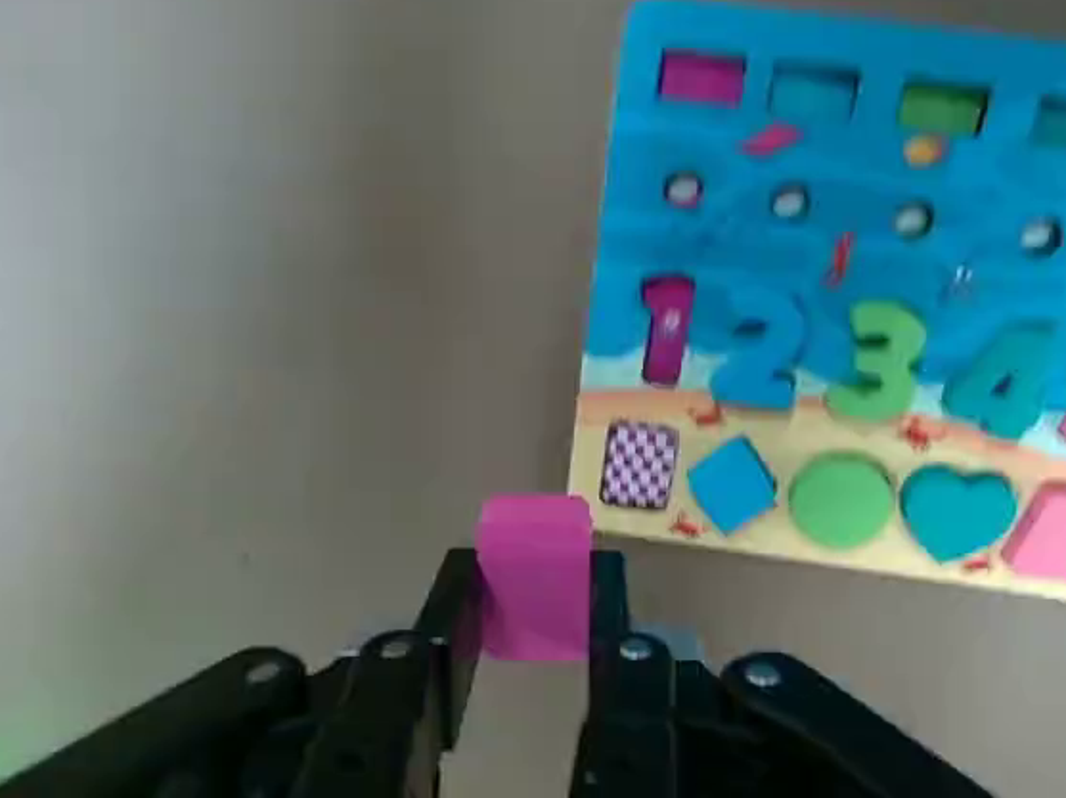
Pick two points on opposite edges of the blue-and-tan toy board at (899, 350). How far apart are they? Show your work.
True size ≈ 17.4 cm
Opposite edges: (874, 568), (938, 27)
Size in pixels = √((938 − 874)² + (568 − 27)²) = 545 px
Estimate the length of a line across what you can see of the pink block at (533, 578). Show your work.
True size ≈ 3.3 cm
Opposite edges: (533, 496), (533, 659)
Size in pixels = 659 − 496 = 163 px
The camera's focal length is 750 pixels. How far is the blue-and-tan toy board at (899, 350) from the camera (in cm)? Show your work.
Depth = focal length × true size / size in pixels = 750 × 17.4 / 545 = 23.9 cm
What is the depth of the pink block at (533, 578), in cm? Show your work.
Depth = focal length × true size / size in pixels = 750 × 3.3 / 163 = 15.2 cm
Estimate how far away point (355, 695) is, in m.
0.097
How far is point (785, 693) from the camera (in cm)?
9.7
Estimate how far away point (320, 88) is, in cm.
22.9
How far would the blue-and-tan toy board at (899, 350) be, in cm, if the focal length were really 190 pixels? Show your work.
Depth = focal length × true size / size in pixels = 190 × 17.4 / 545 = 6.1 cm
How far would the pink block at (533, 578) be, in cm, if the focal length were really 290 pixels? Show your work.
Depth = focal length × true size / size in pixels = 290 × 3.3 / 163 = 5.9 cm
